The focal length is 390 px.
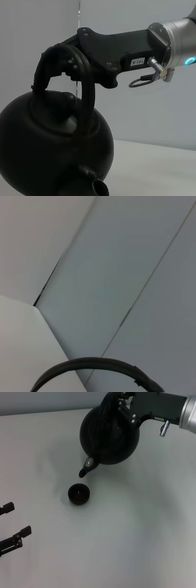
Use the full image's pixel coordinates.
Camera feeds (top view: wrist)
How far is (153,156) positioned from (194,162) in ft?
0.270

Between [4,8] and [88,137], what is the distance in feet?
1.397

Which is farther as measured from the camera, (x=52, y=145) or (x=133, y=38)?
(x=133, y=38)

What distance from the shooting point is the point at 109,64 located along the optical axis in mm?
388

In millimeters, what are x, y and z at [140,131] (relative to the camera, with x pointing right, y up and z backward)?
(100, -79, -954)

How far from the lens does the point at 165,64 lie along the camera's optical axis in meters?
0.439

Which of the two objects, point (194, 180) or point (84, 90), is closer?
point (84, 90)

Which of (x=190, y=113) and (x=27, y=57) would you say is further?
(x=190, y=113)

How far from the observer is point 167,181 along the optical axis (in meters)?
0.667

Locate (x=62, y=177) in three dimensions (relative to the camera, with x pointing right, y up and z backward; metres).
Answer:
(-0.031, -0.069, -0.342)

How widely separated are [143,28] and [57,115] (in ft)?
1.967

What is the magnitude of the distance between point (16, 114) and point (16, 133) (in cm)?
1.9

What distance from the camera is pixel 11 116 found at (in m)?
0.362

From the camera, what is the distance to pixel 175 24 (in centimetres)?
43.9

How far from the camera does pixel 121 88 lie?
0.954 metres

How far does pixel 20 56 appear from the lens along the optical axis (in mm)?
754

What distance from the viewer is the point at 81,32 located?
0.394 metres
